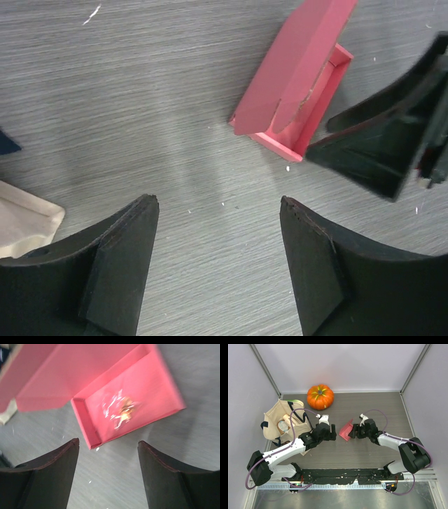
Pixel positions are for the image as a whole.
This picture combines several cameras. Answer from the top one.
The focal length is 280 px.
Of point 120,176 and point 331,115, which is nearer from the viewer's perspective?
point 120,176

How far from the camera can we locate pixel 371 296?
6.0cm

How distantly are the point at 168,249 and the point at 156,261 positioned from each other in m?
0.017

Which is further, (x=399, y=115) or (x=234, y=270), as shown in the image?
(x=234, y=270)

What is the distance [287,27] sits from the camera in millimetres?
256

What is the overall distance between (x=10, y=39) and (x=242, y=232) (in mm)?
273

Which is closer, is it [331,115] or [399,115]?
[399,115]

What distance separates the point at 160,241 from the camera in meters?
0.264

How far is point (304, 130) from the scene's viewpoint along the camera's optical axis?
296 mm

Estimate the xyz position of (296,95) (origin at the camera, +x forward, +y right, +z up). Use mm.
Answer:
(176, 46, 47)

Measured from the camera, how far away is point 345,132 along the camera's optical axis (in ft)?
0.701

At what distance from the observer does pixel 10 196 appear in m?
0.225

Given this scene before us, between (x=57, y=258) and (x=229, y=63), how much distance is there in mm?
252

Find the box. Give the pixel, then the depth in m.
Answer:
[301, 84], 0.178 m

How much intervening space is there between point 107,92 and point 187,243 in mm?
161

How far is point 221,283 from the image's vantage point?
0.279 m

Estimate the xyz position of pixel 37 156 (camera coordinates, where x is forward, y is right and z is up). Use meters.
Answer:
(0.237, -0.163, 0.012)

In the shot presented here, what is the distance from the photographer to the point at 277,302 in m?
0.295
